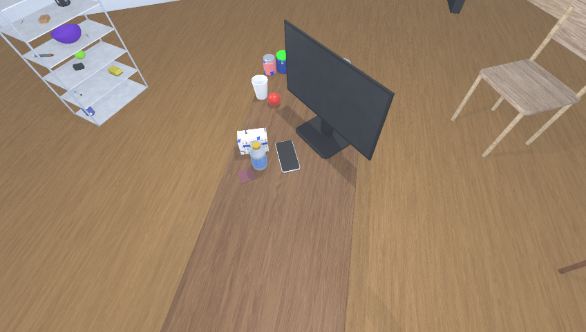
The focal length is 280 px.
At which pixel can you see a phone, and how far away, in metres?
[287, 156], 1.177 metres

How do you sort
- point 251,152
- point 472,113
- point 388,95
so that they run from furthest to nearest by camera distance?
point 472,113
point 251,152
point 388,95

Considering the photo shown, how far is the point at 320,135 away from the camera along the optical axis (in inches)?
48.76

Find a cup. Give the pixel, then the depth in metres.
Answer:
(260, 88), 1.325 metres

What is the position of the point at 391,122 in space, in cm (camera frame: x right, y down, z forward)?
(79.5, -35.4, 223.6)

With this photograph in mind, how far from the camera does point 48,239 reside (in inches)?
68.27

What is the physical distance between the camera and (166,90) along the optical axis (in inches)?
99.11

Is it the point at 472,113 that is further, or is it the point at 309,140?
the point at 472,113

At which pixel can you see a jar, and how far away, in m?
(269,64), 1.437 m

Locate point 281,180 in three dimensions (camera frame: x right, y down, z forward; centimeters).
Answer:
(-4.6, 5.7, 112.0)

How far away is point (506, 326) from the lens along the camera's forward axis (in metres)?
1.418

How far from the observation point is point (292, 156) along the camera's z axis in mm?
1176

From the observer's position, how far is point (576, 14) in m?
1.611

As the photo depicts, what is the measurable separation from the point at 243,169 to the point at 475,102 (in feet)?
7.161

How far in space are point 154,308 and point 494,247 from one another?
6.471 feet

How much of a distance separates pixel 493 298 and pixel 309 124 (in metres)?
1.366

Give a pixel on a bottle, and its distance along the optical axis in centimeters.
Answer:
(258,156), 107.5 centimeters

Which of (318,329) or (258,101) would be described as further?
(258,101)

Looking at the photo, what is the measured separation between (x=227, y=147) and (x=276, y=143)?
3.284 feet

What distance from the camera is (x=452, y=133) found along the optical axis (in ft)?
7.074

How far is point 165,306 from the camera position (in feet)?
4.938
